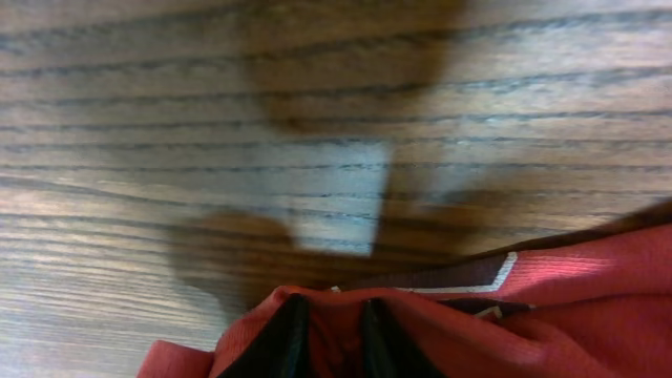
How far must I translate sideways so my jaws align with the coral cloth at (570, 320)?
That's 58 millimeters right.

